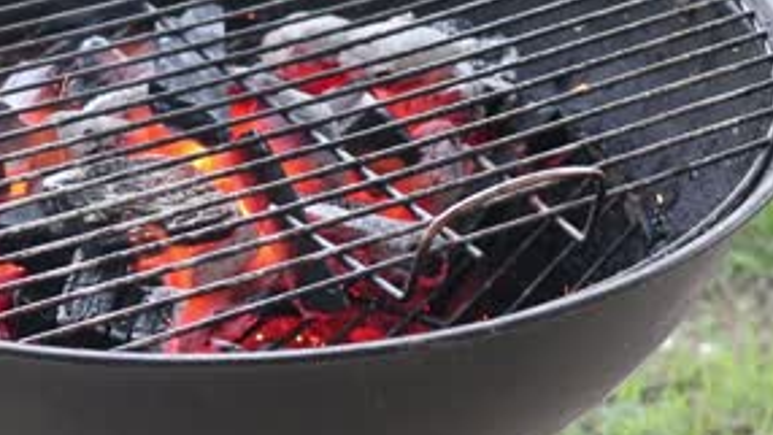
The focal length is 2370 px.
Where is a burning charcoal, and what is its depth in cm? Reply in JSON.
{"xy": [136, 179], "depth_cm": 107.0}
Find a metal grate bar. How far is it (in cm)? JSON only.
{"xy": [182, 136], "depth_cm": 108.5}
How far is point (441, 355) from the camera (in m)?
0.916
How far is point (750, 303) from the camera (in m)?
1.512
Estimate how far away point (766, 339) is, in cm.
148.0
